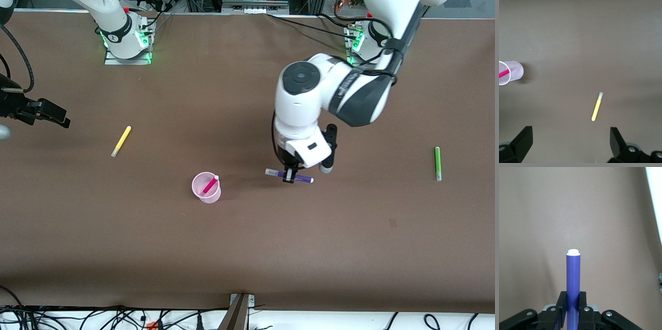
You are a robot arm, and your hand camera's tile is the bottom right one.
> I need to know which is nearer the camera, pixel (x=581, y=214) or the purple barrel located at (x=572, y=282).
purple barrel located at (x=572, y=282)
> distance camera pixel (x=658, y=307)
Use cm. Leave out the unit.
45.6
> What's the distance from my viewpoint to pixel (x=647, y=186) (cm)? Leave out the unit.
46.6
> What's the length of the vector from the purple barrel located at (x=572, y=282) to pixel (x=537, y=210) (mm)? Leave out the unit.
312
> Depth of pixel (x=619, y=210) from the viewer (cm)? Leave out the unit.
44.3
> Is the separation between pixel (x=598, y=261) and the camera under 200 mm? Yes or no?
no
